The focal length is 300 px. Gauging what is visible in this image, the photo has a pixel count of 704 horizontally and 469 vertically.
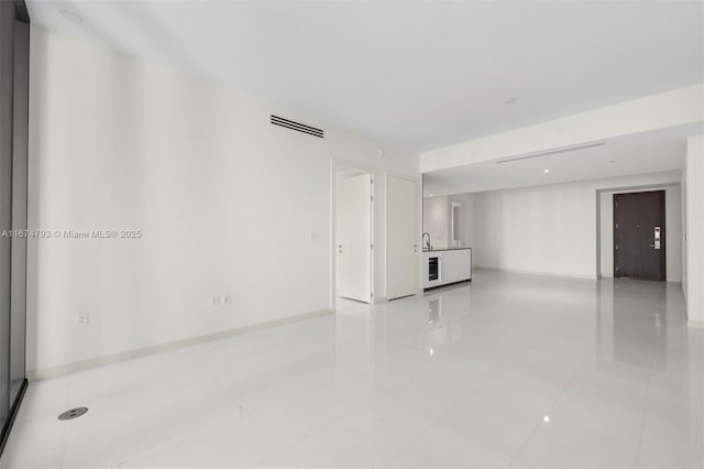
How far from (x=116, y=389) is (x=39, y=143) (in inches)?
83.6

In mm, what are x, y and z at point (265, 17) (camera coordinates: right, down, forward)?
(-687, -1727, 2404)

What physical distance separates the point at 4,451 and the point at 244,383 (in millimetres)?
1332

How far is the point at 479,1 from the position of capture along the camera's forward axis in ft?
7.30

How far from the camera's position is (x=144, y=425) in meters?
1.94

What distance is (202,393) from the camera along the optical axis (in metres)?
2.33

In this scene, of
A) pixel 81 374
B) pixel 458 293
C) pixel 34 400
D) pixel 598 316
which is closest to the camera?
pixel 34 400

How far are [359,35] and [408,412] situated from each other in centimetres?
299

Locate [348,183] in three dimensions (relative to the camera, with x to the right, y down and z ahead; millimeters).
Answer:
(-73, -971, 5742)

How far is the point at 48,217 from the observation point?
2576 millimetres

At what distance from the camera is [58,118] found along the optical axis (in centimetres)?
261

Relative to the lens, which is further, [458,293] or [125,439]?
[458,293]

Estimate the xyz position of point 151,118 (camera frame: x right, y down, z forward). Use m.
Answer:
(-2.05, -1.18, 3.09)

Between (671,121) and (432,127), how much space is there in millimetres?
2798

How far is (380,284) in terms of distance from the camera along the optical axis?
548 cm

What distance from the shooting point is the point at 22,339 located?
2439mm

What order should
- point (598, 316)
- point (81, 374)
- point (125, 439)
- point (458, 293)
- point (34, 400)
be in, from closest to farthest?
1. point (125, 439)
2. point (34, 400)
3. point (81, 374)
4. point (598, 316)
5. point (458, 293)

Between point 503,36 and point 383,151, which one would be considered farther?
point 383,151

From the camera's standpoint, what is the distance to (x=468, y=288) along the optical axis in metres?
6.83

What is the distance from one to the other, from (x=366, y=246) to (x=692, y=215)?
4568 millimetres

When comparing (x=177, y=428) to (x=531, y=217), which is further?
(x=531, y=217)

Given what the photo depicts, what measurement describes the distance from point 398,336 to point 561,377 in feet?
5.35

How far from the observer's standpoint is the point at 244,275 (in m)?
3.73
